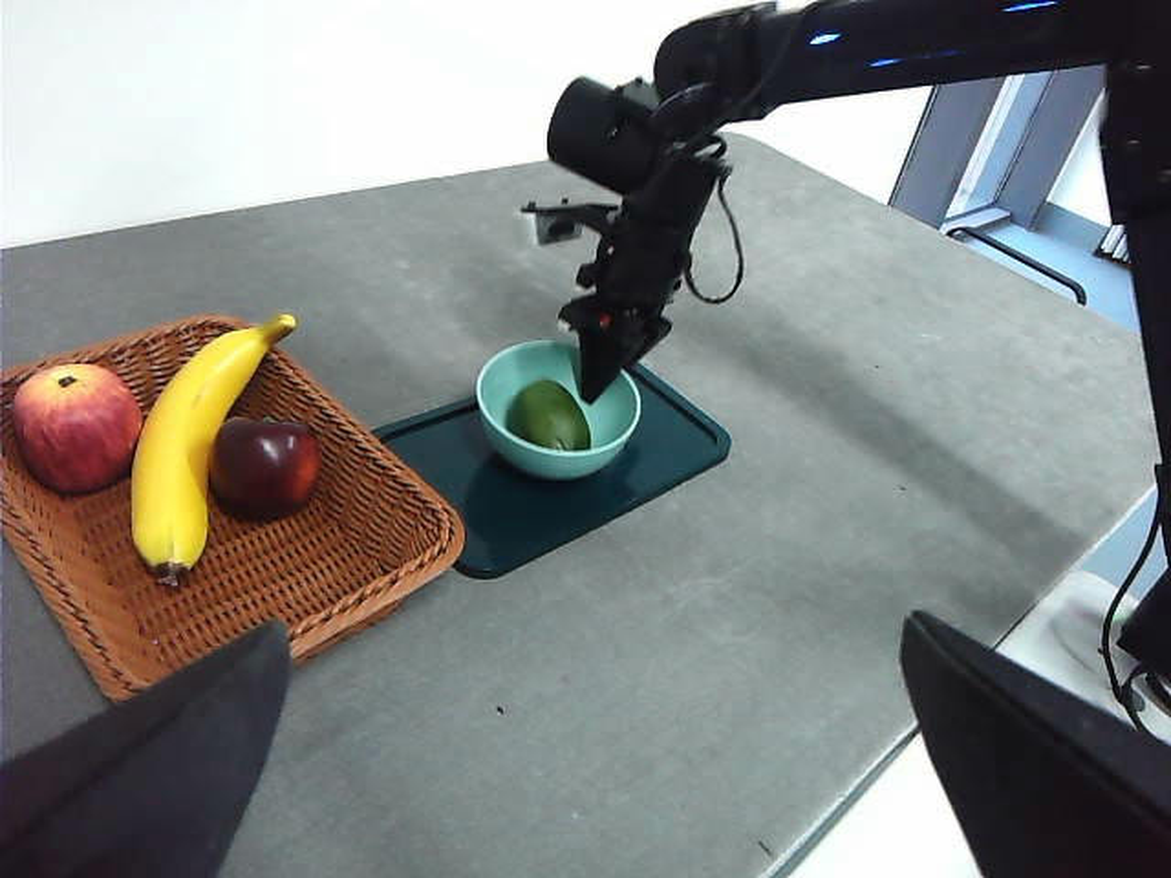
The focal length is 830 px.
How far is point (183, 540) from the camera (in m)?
0.475
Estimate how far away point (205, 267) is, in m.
0.765
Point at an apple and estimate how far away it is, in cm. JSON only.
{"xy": [74, 427], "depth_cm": 49.1}
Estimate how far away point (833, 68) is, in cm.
47.8
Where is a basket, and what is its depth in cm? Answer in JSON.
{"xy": [350, 547], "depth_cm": 53.4}
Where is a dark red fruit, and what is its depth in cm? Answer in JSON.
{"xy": [266, 465], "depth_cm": 50.2}
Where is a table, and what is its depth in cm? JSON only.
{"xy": [732, 604], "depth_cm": 56.3}
